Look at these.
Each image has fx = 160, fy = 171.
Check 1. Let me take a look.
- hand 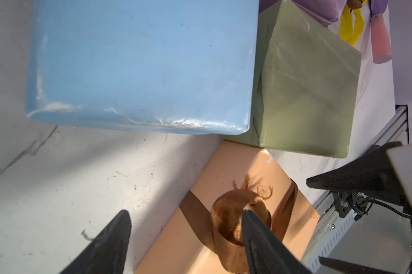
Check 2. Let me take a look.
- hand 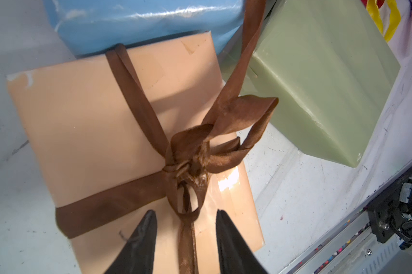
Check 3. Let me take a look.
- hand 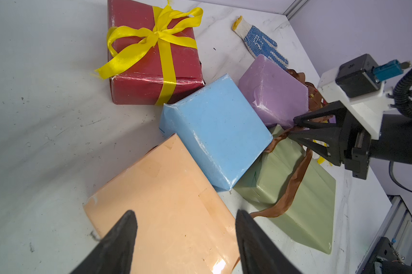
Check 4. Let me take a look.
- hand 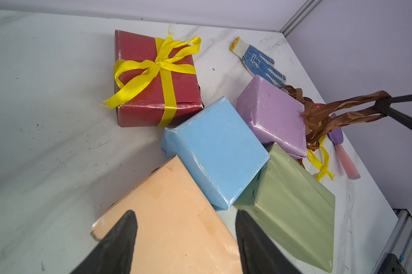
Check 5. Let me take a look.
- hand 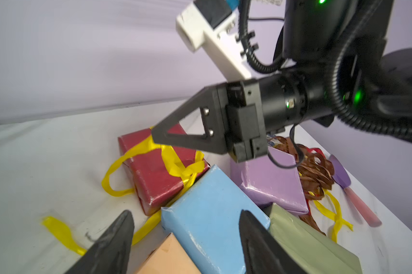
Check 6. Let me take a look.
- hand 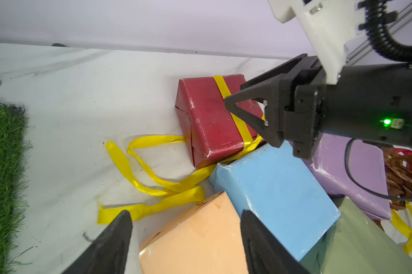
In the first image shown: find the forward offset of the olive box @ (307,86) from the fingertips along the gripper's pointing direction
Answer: 0.107 m
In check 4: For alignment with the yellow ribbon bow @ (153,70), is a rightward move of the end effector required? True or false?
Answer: False
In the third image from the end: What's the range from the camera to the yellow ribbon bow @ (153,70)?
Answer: 0.247 m
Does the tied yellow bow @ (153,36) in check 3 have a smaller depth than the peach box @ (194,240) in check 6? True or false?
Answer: False
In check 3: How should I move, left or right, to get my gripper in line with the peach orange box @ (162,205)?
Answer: Left
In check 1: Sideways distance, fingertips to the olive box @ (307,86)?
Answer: Right: 0.123 m
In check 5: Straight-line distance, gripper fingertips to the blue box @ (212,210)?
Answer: 0.190 m
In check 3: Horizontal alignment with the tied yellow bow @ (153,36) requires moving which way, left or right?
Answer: Left
